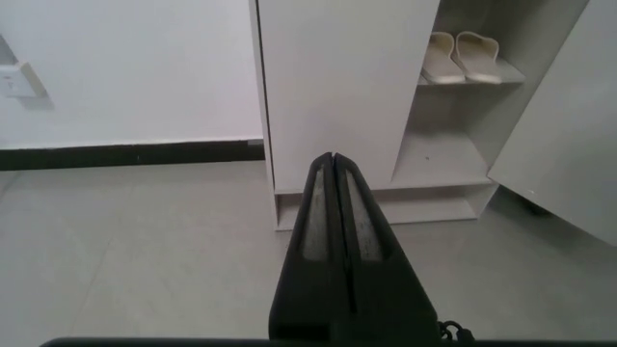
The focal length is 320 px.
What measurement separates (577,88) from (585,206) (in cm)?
22.1

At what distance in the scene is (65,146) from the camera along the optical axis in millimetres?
854

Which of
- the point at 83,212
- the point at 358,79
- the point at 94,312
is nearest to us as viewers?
the point at 358,79

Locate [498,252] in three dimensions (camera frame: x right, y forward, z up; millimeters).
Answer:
(442, 725, -176)

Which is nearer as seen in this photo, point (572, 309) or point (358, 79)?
point (358, 79)

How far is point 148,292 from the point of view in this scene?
2.134 feet

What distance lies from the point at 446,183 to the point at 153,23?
2.326 feet

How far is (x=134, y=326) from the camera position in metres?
0.61

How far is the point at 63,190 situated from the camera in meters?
0.84

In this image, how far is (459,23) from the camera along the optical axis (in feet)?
2.30

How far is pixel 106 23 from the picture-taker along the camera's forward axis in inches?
25.96

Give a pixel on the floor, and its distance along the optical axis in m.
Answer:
[145, 251], 0.718 m

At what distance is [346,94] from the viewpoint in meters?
0.50

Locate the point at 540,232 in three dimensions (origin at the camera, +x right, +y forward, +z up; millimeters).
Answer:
(565, 761, -139)

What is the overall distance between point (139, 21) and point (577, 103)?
83.2 cm

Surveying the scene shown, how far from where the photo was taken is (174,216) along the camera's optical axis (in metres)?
0.78

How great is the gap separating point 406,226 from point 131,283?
62.8 centimetres

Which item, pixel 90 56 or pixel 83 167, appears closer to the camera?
pixel 90 56
